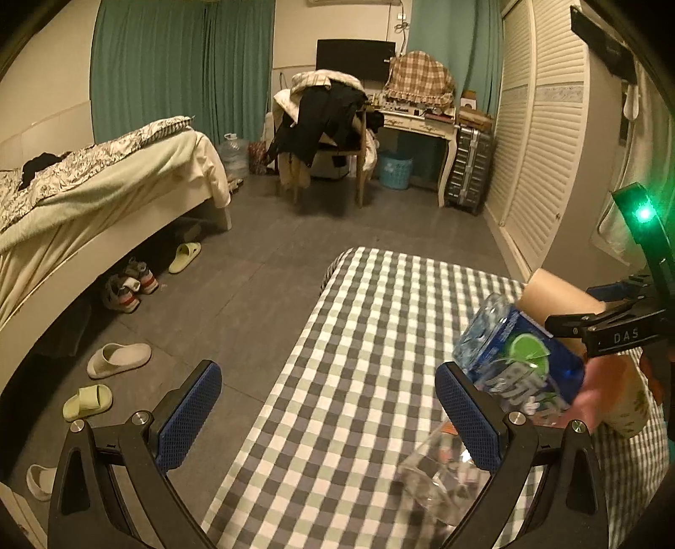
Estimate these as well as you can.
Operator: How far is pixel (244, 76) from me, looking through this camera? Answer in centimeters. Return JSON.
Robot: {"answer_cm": 210.7}
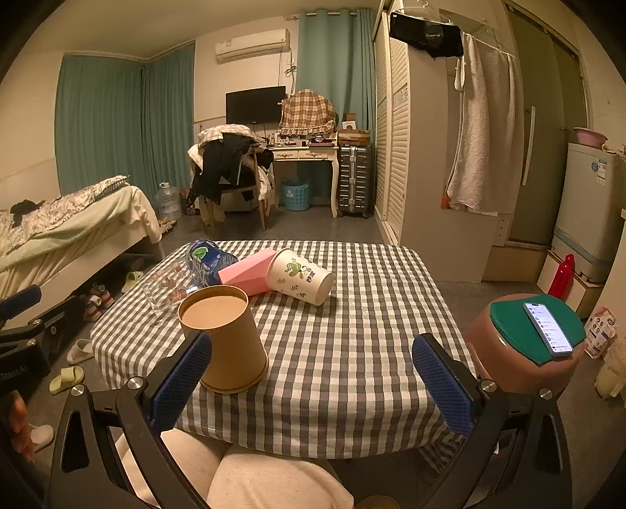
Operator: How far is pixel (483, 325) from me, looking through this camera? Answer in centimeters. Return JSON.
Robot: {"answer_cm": 38.1}
